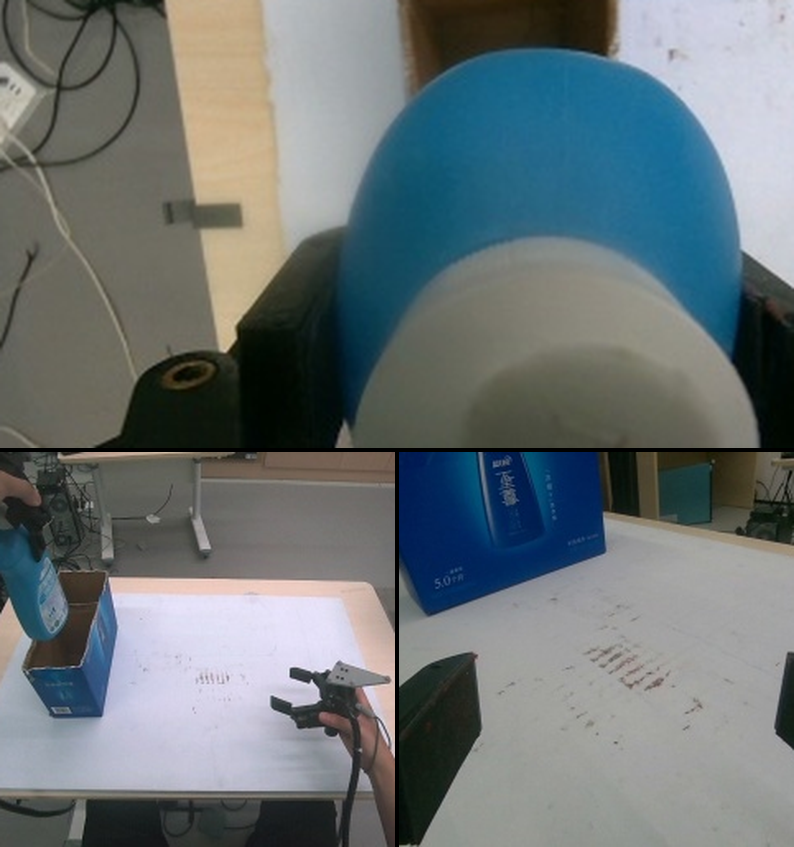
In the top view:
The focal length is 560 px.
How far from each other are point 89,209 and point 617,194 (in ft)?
4.766

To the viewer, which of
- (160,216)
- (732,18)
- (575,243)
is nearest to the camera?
(575,243)

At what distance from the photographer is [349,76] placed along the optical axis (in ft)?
1.538

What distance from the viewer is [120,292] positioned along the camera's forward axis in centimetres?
137.3

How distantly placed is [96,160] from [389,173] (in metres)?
1.391

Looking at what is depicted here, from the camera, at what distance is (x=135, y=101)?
1.258 metres

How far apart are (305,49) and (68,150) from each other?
105.8 cm

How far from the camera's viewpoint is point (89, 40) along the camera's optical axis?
124.2 cm

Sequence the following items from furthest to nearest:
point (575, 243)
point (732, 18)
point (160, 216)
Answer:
point (160, 216)
point (732, 18)
point (575, 243)

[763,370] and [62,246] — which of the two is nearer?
[763,370]

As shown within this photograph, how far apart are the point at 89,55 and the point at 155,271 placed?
484 mm

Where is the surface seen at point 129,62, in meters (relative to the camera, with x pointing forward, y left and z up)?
(1.240, 0.554, 0.338)

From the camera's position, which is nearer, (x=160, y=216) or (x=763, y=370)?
(x=763, y=370)

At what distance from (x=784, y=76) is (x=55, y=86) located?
4.469 ft

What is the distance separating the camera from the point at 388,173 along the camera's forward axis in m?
0.085

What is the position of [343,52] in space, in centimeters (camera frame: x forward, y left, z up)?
(46.5, 4.2, 14.0)

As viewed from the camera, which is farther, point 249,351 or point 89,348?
point 89,348

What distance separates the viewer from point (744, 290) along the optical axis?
8.3cm

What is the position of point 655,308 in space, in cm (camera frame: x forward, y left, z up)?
(5.7, -2.8, -0.9)

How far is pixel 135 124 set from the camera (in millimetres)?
1271

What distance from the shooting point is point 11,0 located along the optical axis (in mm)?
1248

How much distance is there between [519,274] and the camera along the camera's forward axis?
62mm

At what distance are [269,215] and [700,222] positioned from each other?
469mm
